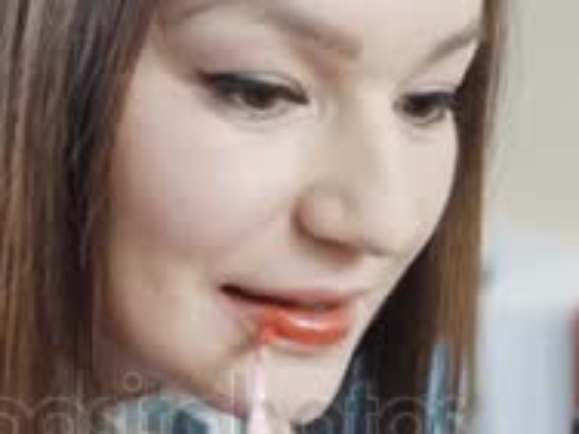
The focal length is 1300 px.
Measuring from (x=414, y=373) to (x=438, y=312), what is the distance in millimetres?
34

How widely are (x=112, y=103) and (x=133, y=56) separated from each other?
17 millimetres

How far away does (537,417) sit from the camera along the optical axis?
2.96 ft

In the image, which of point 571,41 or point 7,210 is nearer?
point 7,210

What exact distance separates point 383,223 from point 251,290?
0.16 ft

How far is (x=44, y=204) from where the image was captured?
435 mm

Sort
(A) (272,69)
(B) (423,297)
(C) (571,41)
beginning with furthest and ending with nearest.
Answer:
(C) (571,41), (B) (423,297), (A) (272,69)

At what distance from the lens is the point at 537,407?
90 cm

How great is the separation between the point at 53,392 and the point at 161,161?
0.10 meters

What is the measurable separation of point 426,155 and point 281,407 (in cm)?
10

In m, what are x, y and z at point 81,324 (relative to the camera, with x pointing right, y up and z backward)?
(-0.07, -0.04, -0.46)

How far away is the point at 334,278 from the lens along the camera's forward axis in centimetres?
44

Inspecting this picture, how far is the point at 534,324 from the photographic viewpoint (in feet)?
2.96

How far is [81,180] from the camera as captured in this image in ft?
1.43

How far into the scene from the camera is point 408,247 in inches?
18.0

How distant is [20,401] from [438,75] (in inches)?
7.3

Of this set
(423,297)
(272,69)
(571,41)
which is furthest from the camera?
(571,41)

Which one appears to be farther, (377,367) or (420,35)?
(377,367)

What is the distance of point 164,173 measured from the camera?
0.42m

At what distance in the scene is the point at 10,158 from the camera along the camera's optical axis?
435mm

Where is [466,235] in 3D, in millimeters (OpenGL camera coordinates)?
(77, -8, -580)

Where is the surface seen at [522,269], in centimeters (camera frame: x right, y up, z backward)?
(19, -4, -108)

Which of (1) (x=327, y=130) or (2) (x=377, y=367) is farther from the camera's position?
(2) (x=377, y=367)
